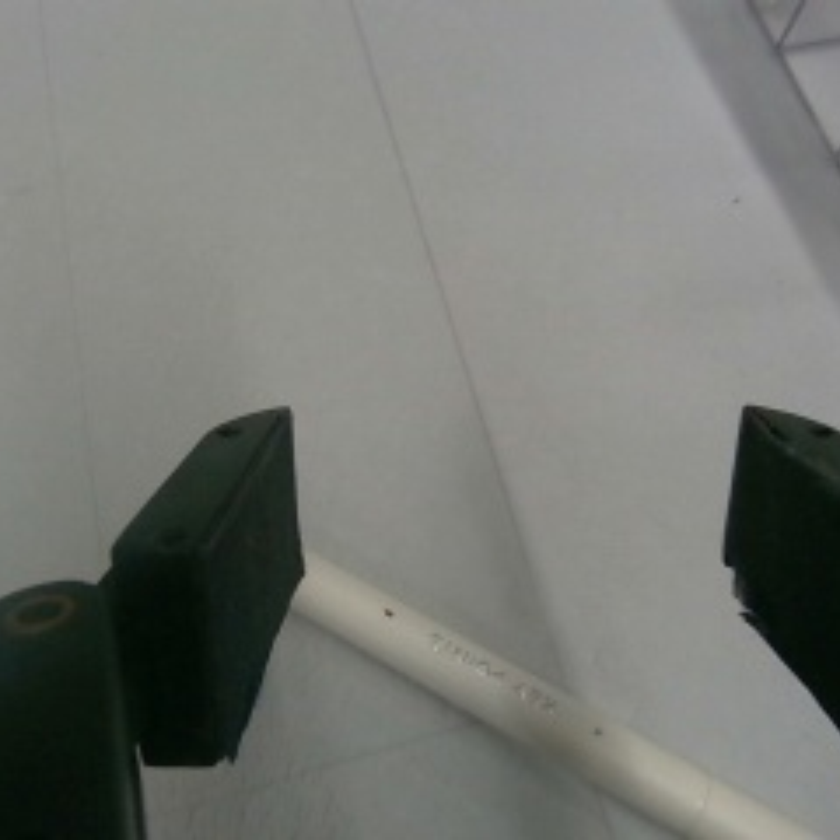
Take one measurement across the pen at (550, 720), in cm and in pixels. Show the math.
Physical span ≈ 1.3 cm
Edge pixels: (534, 750), (565, 695)
Apparent span = √((565 − 534)² + (750 − 695)²) = 63 px
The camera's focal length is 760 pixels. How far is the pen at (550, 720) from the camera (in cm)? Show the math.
Distance = focal length × physical span ÷ apparent span = 760 × 1.3 ÷ 63 = 15.7 cm
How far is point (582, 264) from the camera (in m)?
0.201
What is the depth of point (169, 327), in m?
0.193
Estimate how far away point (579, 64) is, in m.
0.225
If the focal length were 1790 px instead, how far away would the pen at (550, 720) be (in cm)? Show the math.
Distance = focal length × physical span ÷ apparent span = 1790 × 1.3 ÷ 63 = 36.9 cm
